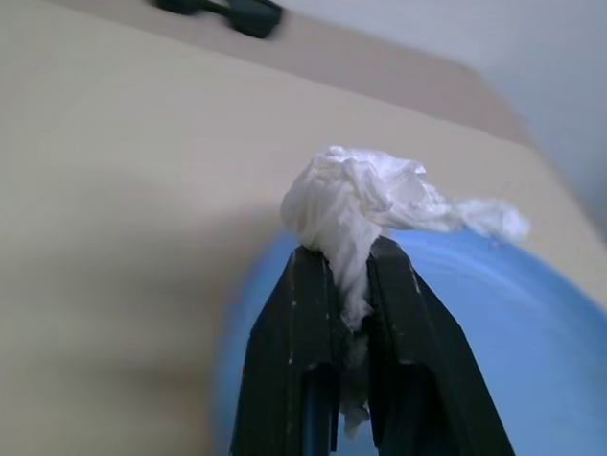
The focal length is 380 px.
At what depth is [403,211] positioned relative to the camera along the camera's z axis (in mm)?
85

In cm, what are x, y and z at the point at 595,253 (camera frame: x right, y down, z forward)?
(23.2, 2.1, 30.2)

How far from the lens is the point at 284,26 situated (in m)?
0.499

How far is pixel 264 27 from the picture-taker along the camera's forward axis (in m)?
0.421

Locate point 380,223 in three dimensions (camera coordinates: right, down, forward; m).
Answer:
(0.017, -0.001, 0.083)

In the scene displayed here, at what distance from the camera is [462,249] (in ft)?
0.761

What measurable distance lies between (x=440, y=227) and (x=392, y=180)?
0.015m

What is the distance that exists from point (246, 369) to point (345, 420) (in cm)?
2.6

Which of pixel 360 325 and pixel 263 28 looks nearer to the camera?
pixel 360 325

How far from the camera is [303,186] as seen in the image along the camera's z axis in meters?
0.090

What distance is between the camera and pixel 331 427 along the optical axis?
6.0cm

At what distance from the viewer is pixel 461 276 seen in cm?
22.6

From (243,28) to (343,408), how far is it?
438mm

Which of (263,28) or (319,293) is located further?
(263,28)

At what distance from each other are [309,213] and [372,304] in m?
0.027

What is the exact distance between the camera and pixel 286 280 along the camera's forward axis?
0.231ft

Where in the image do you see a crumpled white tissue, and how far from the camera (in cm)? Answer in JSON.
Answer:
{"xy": [358, 204], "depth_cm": 8.1}
